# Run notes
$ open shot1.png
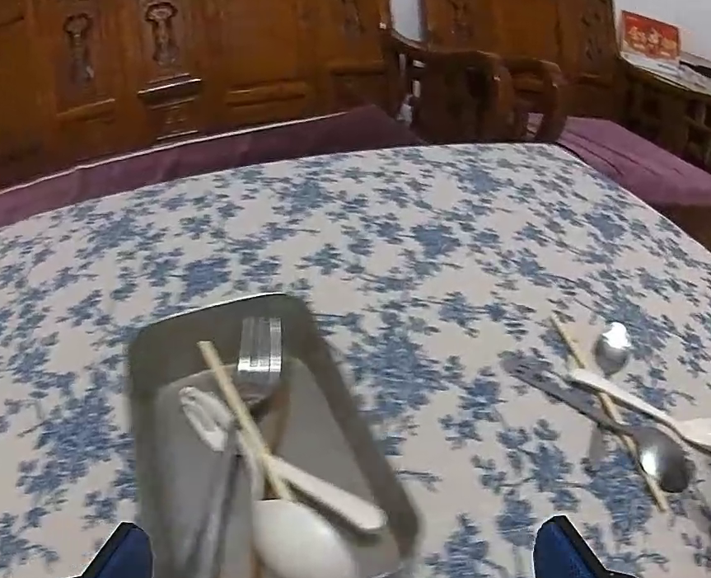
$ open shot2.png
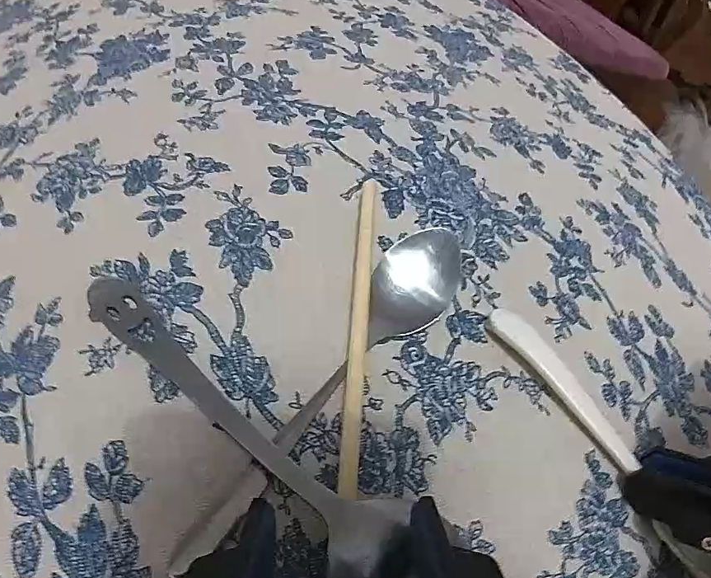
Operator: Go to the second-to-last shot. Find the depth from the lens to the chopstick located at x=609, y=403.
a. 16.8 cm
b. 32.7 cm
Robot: b
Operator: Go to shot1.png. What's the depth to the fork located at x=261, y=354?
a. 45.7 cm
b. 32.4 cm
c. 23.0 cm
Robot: b
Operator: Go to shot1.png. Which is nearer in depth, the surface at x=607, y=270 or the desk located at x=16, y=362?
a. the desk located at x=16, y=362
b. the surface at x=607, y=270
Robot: a
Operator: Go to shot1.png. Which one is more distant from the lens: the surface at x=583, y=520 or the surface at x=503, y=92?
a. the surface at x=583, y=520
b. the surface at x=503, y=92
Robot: b
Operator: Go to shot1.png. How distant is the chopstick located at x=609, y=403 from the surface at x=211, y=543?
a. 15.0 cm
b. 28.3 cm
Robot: b
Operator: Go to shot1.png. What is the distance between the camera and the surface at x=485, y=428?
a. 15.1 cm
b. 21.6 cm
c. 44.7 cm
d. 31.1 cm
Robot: d
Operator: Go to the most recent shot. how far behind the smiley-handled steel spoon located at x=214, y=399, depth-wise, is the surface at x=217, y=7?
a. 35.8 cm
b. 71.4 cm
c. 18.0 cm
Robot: c
